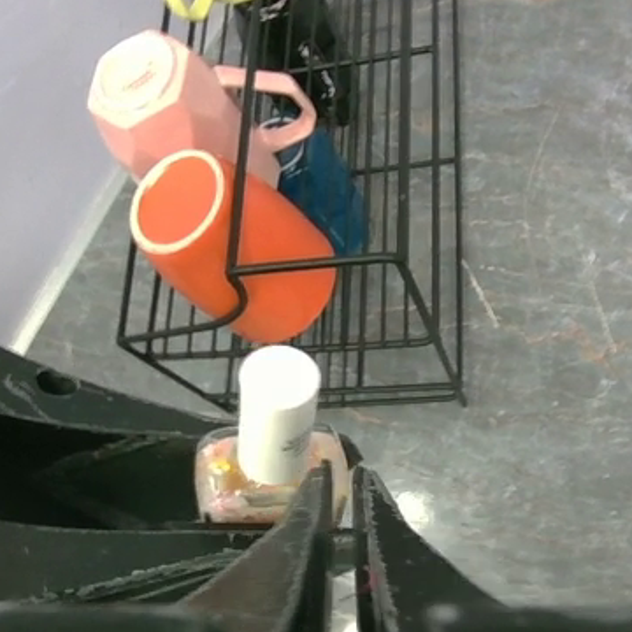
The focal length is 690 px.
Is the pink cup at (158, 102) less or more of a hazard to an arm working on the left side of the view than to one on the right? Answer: More
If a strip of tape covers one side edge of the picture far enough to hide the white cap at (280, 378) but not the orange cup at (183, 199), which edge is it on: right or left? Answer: Right
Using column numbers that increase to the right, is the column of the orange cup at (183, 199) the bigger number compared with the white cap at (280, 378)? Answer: No
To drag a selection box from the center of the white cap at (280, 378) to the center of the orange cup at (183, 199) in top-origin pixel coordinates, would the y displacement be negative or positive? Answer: Negative
